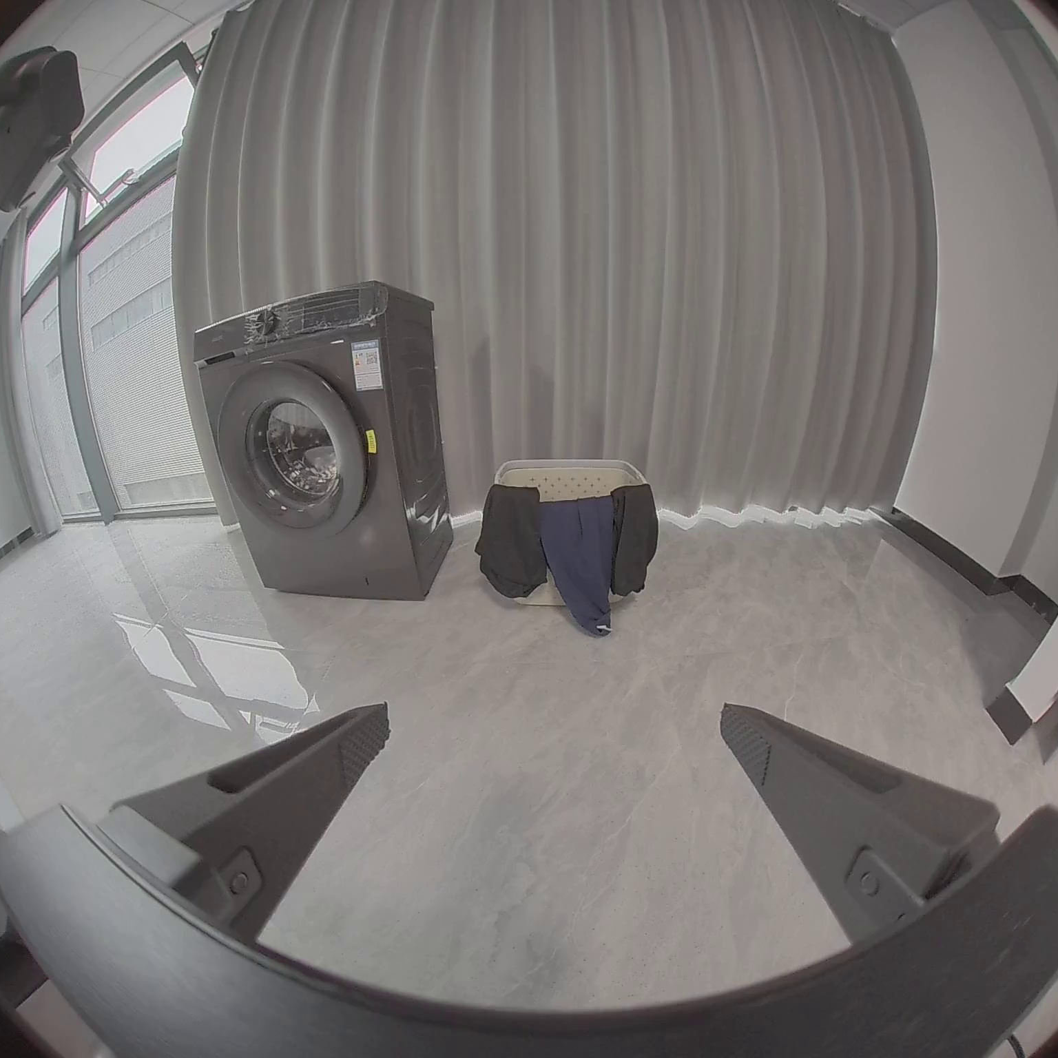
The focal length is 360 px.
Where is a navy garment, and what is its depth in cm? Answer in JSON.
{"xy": [574, 527], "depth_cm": 84.2}
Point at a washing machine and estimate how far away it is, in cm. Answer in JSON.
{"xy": [317, 387], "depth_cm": 72.5}
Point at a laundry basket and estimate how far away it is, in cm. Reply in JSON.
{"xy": [561, 479], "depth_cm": 108.2}
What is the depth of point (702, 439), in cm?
131.3
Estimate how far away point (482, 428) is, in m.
1.338
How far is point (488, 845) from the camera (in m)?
0.457
